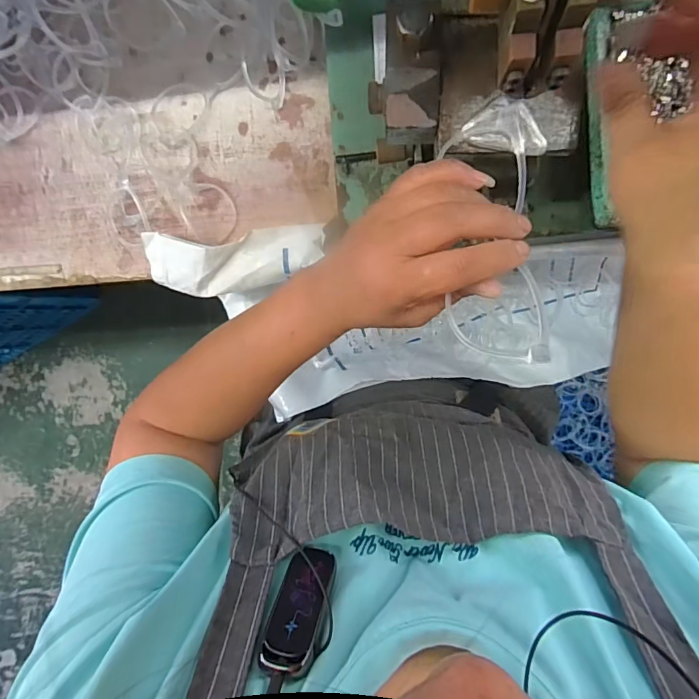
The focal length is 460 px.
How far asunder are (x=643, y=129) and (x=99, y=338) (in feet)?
4.513

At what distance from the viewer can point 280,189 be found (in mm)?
470

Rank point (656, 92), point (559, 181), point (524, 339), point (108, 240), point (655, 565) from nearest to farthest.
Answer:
point (656, 92), point (655, 565), point (559, 181), point (108, 240), point (524, 339)

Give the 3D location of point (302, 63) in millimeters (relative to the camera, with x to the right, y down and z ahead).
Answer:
(-46, -278, 445)

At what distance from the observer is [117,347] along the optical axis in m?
1.310

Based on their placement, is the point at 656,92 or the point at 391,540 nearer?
the point at 656,92

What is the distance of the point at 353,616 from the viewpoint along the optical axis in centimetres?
23.1

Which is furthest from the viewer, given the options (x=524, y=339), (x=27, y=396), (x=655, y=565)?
(x=27, y=396)

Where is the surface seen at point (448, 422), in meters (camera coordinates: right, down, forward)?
(0.072, 0.053, 0.331)

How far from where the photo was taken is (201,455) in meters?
0.345

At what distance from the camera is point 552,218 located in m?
0.392

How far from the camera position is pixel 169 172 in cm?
48.0

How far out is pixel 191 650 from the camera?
214mm

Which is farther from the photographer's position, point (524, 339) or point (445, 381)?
point (524, 339)

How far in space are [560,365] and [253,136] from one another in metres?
0.460

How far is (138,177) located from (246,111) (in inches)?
5.25

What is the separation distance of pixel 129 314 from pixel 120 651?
1214 mm

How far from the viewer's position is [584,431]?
562mm

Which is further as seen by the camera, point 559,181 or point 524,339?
point 524,339

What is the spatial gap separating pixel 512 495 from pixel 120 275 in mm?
453

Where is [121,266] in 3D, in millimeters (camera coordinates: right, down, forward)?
(-250, -91, 503)

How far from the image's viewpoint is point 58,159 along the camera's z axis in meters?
0.501
